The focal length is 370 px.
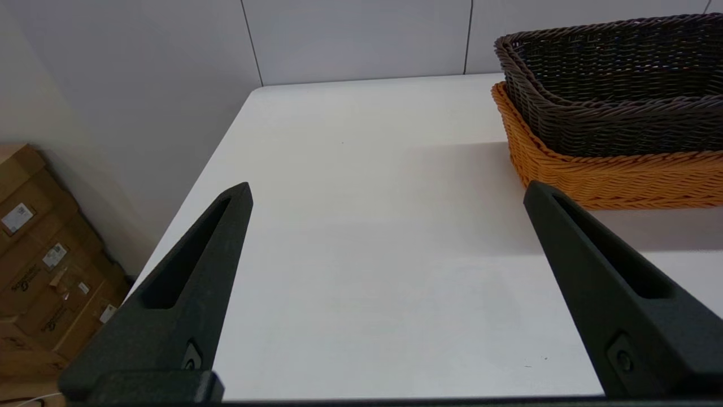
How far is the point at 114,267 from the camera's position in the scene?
1.225m

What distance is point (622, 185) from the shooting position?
0.355 metres

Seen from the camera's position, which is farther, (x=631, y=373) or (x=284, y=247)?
(x=284, y=247)

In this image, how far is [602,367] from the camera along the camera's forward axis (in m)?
0.083

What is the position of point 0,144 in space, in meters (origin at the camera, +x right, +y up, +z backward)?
(-0.918, 0.159, -0.907)

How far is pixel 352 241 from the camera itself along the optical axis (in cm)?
38.8

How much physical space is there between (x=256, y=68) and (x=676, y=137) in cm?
65.9

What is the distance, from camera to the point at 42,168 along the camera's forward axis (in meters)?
0.963

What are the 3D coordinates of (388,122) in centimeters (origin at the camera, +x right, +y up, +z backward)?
(3.4, 13.7, -57.8)

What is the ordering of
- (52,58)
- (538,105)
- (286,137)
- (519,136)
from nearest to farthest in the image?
1. (538,105)
2. (519,136)
3. (286,137)
4. (52,58)

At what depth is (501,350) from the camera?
0.288 m

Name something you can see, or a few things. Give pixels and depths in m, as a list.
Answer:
- orange basket (610, 175): 0.337 m
- dark brown basket (615, 85): 0.458 m

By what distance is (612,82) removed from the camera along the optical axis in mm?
457

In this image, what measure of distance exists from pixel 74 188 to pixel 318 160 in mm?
881

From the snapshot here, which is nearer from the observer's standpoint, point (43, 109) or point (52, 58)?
point (52, 58)

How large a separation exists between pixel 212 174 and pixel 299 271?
227 mm

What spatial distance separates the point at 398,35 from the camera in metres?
0.658

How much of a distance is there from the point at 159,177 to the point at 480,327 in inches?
34.95
